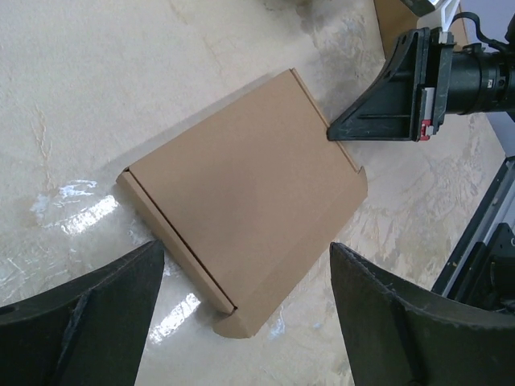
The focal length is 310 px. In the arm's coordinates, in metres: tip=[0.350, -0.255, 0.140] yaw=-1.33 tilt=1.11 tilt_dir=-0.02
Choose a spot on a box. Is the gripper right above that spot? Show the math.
Box: at (249, 195)
Where the gripper would land: (190, 251)
Error right in the image ≈ 0.049 m
Error up in the image ≈ 0.047 m
Image right, in the arm's axes = (cos(yaw), sin(yaw)) = (cos(-1.33), sin(-1.33)) = (0.238, -0.971)
Image up, in the arm's axes = (-sin(yaw), cos(yaw)) = (0.971, 0.238)
Move = error right × image right + error up × image up = 0.049 × (0.238, -0.971) + 0.047 × (0.971, 0.238) = (0.057, -0.036) m
Goal = tip + move = (0.350, -0.255) + (0.057, -0.036) = (0.407, -0.291) m
Length of the move = √(0.057² + (-0.036)²) = 0.067 m
Lined up (within 0.02 m)? 0.067 ≥ 0.02, so no
